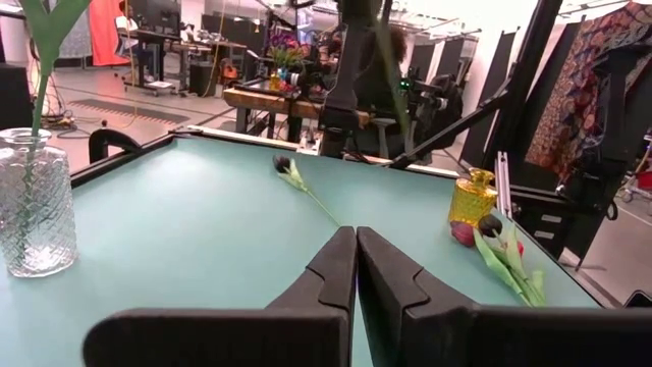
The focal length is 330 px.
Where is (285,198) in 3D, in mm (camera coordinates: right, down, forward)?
(-73, 20, 567)

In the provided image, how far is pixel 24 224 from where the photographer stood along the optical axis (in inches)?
11.53

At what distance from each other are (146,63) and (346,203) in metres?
5.49

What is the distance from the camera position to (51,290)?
30.0cm

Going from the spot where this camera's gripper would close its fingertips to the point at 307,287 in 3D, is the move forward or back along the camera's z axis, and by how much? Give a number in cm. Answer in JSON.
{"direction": "back", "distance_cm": 4.4}

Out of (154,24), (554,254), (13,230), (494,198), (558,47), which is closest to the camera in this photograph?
(13,230)

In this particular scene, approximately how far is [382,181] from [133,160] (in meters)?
0.49

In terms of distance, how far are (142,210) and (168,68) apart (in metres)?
5.56

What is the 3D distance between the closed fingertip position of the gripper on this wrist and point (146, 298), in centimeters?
28.4

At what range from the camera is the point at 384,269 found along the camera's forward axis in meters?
0.07

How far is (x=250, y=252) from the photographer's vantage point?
0.41m

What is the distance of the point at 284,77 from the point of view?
2.04 metres

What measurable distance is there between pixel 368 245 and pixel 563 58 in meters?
3.67

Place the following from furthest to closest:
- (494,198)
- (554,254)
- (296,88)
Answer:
1. (296,88)
2. (554,254)
3. (494,198)

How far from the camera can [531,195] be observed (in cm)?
77.4

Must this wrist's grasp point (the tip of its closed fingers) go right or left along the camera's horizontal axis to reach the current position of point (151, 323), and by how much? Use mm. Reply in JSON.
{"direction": "left", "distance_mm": 28}

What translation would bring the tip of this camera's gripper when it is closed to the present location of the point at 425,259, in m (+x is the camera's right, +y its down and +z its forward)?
(0.124, 0.082, 0.348)

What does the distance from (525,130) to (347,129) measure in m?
3.17

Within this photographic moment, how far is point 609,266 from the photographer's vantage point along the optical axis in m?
2.37

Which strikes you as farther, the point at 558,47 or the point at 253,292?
the point at 558,47

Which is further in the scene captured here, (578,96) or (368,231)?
(578,96)

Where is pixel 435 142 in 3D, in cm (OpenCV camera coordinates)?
(23.8, -9.8, 73.2)

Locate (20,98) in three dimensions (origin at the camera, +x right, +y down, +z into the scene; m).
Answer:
(-2.610, -0.747, 2.771)

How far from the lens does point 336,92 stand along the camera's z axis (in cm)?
72.0

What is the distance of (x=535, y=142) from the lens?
3.02 m

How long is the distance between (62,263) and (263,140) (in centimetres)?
58.2

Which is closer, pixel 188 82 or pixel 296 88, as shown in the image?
pixel 296 88
